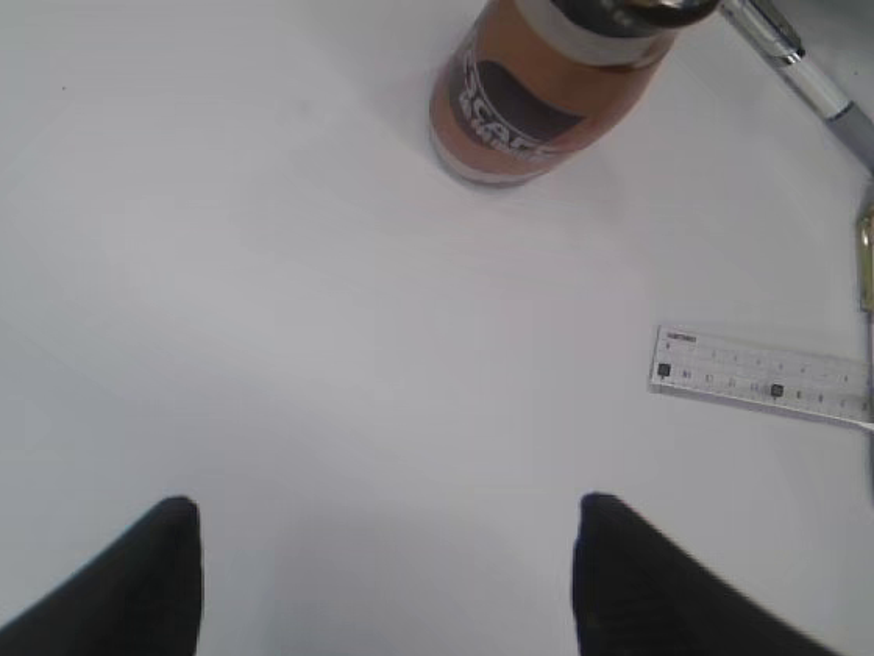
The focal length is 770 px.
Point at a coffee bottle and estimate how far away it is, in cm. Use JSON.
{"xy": [537, 82], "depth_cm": 22.2}
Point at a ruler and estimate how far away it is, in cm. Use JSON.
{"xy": [757, 377], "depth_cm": 33.4}
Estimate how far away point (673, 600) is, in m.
0.087
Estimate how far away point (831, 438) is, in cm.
34.1
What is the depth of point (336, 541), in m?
0.303
